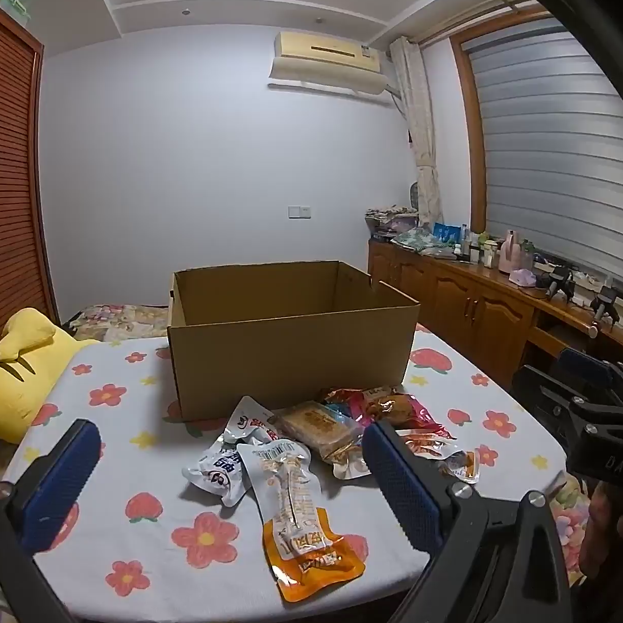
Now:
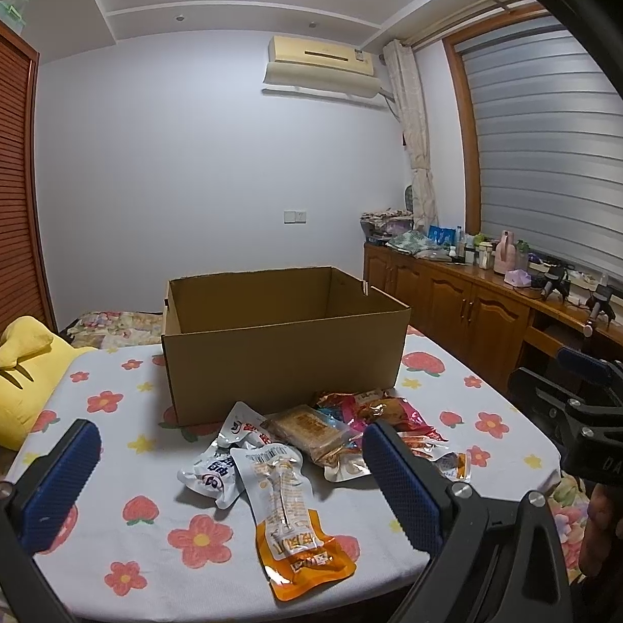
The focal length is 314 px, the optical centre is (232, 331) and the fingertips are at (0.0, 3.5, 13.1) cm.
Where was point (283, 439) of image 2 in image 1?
[291, 435]
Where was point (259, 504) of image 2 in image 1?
[266, 502]
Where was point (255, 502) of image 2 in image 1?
[262, 500]
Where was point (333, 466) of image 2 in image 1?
[342, 463]
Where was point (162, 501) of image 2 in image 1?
[166, 498]
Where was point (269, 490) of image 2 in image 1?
[277, 487]
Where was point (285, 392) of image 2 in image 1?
[293, 387]
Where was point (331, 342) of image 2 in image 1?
[340, 336]
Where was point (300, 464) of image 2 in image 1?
[308, 460]
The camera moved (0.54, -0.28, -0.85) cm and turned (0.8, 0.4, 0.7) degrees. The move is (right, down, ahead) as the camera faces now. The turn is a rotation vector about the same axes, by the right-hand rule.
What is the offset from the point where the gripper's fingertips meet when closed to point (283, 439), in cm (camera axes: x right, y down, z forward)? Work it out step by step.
Same point in image 1: (291, 435)
Lens distortion: small
Corrected for the turn = (291, 435) rotated by (-0.8, -0.4, -0.7) degrees = (290, 439)
Shift in x = 290 - 283 = 7 px, too small to triangulate
Depth ≈ 31.8 cm
Right of the camera ≈ 5.4 cm
Down from the camera ≈ 11.5 cm
From the fingertips = (right, down, depth) - fingertips = (5.4, 11.5, 31.8) - (0.0, 3.5, 13.1) = (5.4, 8.0, 18.7) cm
Between the fingers? no
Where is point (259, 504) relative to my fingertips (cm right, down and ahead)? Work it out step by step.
Same point in image 1: (266, 502)
Lens distortion: too large to triangulate
Depth ≈ 24.6 cm
Right of the camera ≈ 2.3 cm
Down from the camera ≈ 15.2 cm
From the fingertips = (right, down, depth) - fingertips = (2.3, 15.2, 24.6) - (0.0, 3.5, 13.1) = (2.3, 11.7, 11.5) cm
Between the fingers? no
